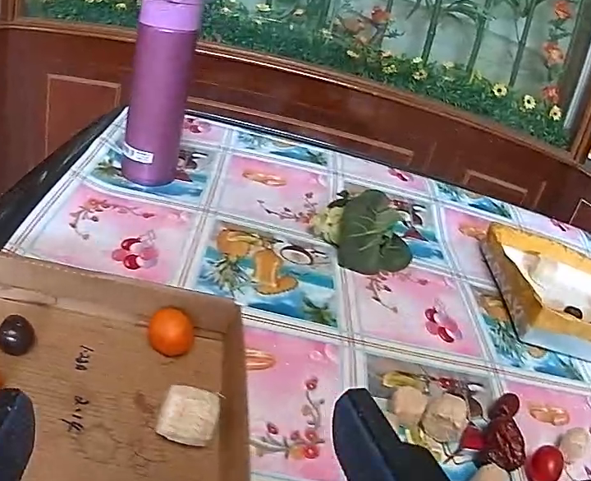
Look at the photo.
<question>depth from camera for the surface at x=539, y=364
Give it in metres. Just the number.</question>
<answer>0.457</answer>
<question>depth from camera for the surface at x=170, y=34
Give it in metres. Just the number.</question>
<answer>0.447</answer>
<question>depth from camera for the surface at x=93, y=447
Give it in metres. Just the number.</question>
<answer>0.252</answer>
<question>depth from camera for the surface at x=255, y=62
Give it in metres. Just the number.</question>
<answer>1.284</answer>
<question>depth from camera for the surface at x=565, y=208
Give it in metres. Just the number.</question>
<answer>1.509</answer>
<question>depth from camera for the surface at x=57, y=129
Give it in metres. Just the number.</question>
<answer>1.358</answer>
